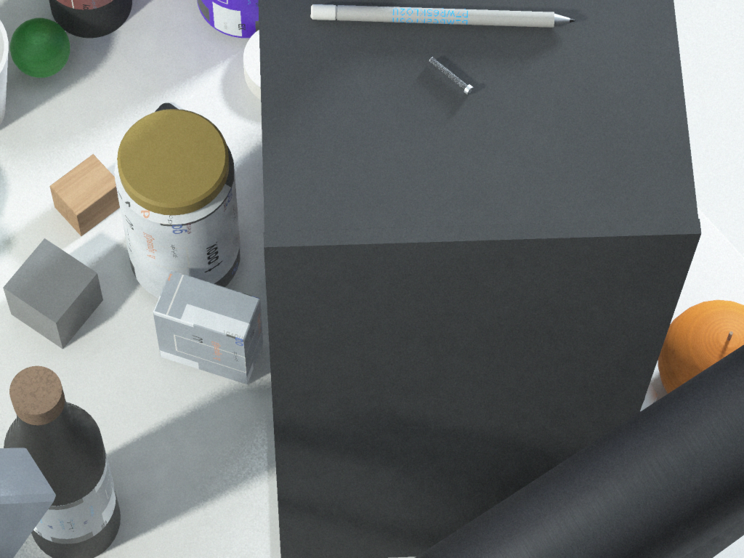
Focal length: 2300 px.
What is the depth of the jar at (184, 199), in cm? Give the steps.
Actual size ~ 7.5 cm
Opposite edges: (120, 210), (235, 191)
Apparent size = sqrt((235 - 120)**2 + (210 - 191)**2) = 117 px
Distance from the camera = focal length * actual size / apparent size = 2300 * 7.5 / 117 = 147.4 cm
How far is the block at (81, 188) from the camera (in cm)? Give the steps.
Actual size ~ 4.2 cm
Opposite edges: (69, 171), (104, 218)
Apparent size = sqrt((104 - 69)**2 + (218 - 171)**2) = 59 px
Distance from the camera = focal length * actual size / apparent size = 2300 * 4.2 / 59 = 163.7 cm
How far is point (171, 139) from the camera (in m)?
1.476
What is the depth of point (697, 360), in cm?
150.7
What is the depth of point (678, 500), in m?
0.964
